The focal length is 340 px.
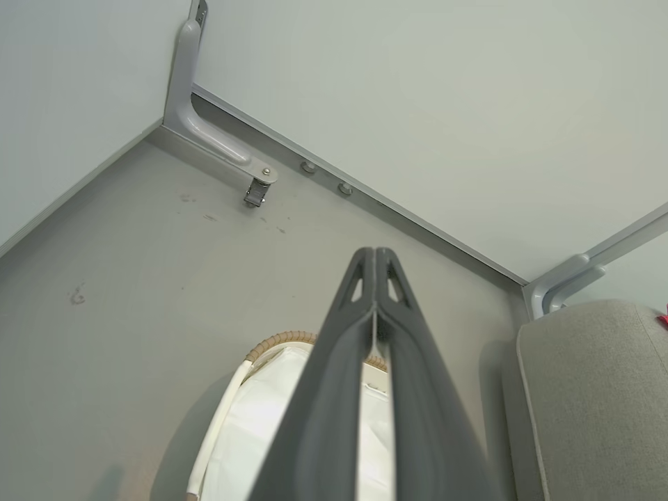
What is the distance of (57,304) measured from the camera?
446 mm

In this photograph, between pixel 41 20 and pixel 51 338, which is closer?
pixel 41 20

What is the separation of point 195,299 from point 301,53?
449 mm

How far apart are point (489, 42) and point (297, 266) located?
19.89 inches

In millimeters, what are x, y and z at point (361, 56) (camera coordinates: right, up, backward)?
(48, 334, -565)

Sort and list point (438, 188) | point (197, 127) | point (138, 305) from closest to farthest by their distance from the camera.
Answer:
point (138, 305) < point (197, 127) < point (438, 188)

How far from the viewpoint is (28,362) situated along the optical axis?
1.322 feet

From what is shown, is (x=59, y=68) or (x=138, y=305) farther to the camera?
(x=138, y=305)

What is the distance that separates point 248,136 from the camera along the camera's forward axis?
0.763 m

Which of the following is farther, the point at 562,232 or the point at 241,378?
the point at 562,232

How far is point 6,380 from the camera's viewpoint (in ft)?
1.262

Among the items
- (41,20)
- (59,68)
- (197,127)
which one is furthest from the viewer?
(197,127)

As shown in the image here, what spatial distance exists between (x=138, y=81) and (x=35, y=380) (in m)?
0.379

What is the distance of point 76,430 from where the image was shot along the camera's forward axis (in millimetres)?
389

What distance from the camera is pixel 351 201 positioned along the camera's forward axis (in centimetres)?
83.0

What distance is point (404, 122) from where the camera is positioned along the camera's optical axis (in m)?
0.634

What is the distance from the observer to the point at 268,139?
30.09 inches

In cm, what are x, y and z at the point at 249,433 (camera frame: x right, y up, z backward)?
(-9.7, -21.4, -40.6)

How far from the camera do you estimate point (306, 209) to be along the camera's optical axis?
744 millimetres

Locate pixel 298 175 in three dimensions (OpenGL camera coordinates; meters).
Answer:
(-0.079, 0.178, -0.796)

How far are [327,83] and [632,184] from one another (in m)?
0.646

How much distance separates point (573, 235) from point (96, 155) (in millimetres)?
922

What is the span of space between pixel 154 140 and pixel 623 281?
1137mm
